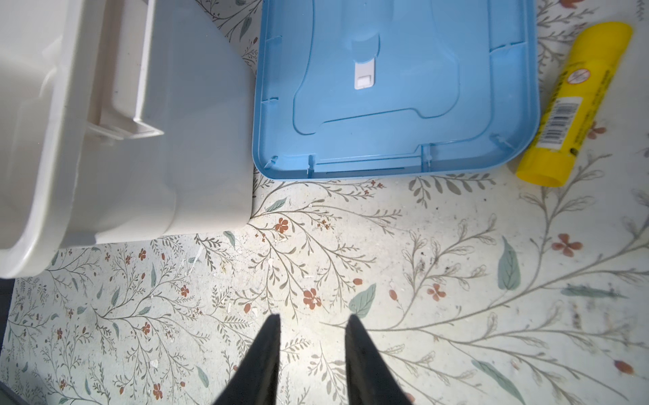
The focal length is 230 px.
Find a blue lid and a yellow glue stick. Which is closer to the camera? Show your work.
Blue lid: pixel (397, 86), depth ≈ 20.8 cm
Yellow glue stick: pixel (546, 165), depth ≈ 14.4 cm
Compare the depths: 14.4 < 20.8
Closer: yellow glue stick
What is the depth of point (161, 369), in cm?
29.3
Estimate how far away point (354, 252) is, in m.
0.210
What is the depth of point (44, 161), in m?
0.099
